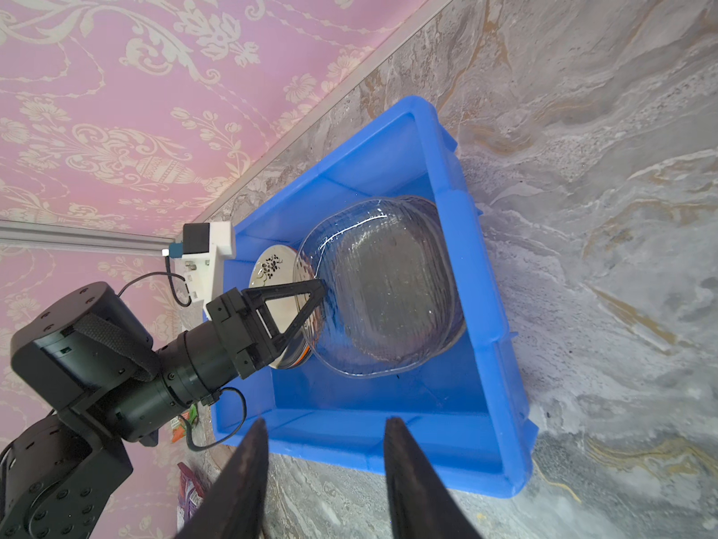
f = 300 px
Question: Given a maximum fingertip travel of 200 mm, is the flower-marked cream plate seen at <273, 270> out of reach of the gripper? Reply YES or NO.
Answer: YES.

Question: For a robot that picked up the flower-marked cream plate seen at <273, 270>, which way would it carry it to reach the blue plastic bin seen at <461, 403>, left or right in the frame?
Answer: Right.

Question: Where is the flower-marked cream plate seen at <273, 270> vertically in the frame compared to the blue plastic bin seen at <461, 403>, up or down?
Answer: Up.

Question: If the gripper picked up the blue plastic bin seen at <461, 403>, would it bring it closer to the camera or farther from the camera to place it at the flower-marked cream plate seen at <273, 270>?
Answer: Farther.

